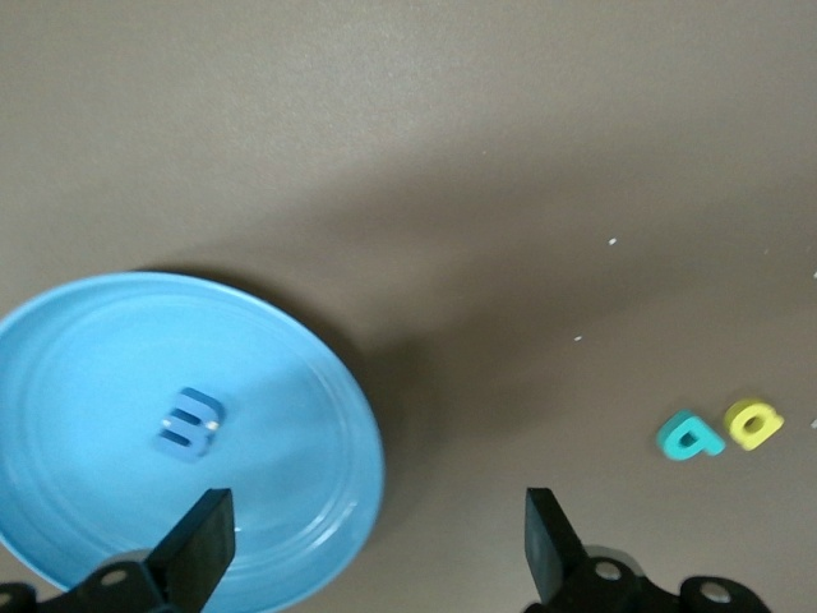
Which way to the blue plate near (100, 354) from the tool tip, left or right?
For the blue plate near (100, 354), it's left.
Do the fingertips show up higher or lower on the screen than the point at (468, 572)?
In the picture, the fingertips appear higher than the point at (468, 572).
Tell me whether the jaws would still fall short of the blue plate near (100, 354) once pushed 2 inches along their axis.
Yes
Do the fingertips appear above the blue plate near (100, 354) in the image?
No.
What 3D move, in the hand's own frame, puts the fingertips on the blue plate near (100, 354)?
It's 5.5 inches to the left, 1.4 inches up and 2.9 inches forward in the gripper's frame.
